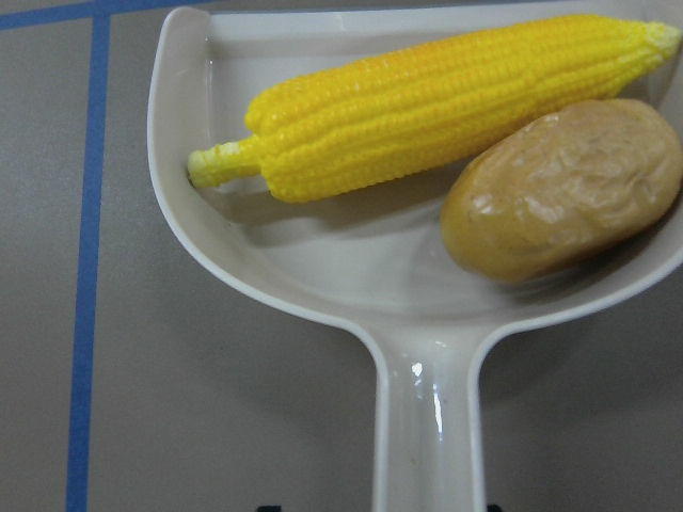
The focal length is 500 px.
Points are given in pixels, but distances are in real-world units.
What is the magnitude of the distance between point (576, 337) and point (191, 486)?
17.8 cm

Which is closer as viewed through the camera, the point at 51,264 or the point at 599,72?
the point at 599,72

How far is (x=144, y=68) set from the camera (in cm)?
25.9

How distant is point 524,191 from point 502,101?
0.135ft

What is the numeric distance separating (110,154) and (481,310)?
196 millimetres

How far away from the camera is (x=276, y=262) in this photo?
226 mm

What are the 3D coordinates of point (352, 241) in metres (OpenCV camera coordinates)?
(0.005, -0.008, 0.226)

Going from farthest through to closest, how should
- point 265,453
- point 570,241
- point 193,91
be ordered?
point 193,91
point 265,453
point 570,241

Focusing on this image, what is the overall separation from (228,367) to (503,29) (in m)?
0.185

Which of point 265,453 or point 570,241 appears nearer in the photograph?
point 570,241

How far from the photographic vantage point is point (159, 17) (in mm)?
264

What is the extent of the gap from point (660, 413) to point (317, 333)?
5.74 inches

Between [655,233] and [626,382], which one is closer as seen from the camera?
[655,233]

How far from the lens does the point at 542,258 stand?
0.174 metres

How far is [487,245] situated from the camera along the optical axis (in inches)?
7.03

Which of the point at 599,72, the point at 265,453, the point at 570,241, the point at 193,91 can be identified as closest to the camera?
the point at 570,241

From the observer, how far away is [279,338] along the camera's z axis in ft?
0.735

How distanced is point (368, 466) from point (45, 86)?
0.253m

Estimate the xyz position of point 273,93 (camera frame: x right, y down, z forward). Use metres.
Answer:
(-0.027, -0.066, 0.198)

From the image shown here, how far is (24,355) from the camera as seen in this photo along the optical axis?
0.235 meters

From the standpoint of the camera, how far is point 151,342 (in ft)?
0.755

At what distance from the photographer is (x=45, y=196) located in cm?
25.1

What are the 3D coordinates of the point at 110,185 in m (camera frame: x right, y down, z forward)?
(-0.116, -0.037, 0.248)
